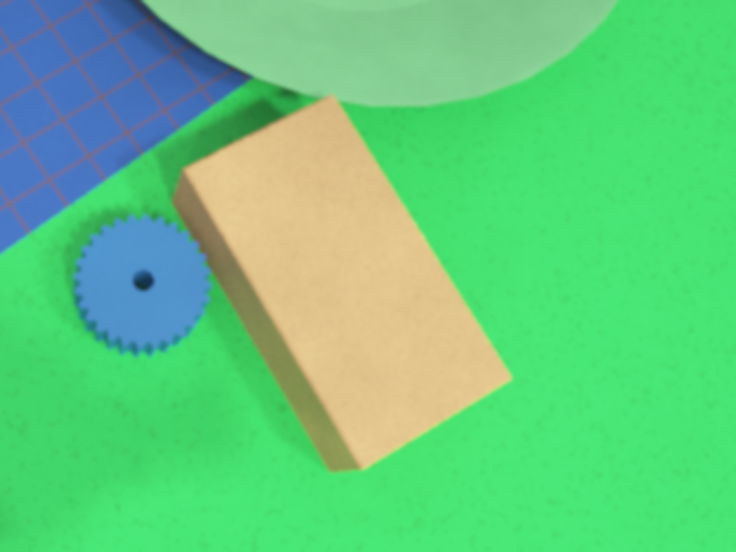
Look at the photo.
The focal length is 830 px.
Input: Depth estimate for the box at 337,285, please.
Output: 26.5 cm
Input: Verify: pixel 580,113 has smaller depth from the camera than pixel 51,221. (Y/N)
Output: N
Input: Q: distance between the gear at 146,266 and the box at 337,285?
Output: 6.1 cm
